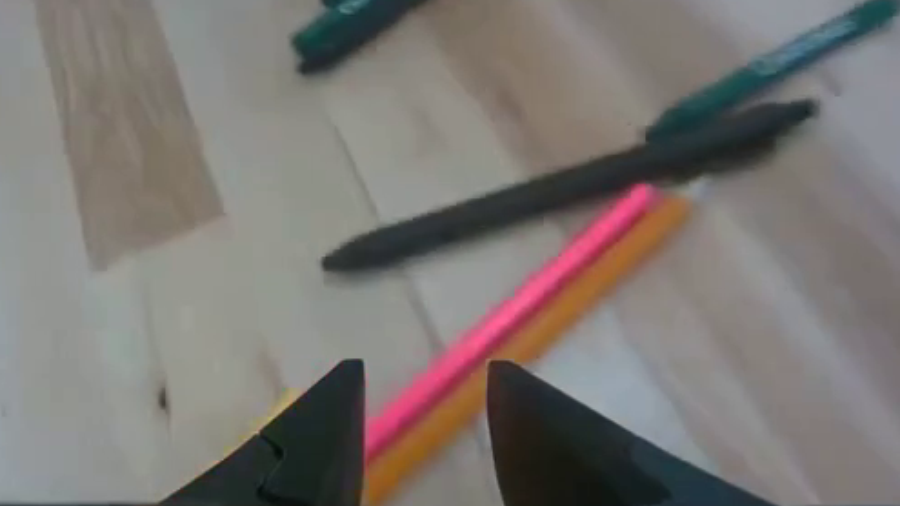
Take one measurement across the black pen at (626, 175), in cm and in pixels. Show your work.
Real size: about 14.3 cm
Opposite edges: (331, 271), (811, 116)
Size in pixels = sqrt((811 - 331)^2 + (271 - 116)^2) = 504 px
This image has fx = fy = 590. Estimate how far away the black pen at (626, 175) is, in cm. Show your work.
Distance from the camera = focal length * real size / size in pixels = 590 * 14.3 / 504 = 16.7 cm
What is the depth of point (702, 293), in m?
0.153
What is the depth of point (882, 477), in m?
0.131
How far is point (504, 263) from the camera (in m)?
0.165
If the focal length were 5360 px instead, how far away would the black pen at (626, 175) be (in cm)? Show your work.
Distance from the camera = focal length * real size / size in pixels = 5360 * 14.3 / 504 = 152.1 cm
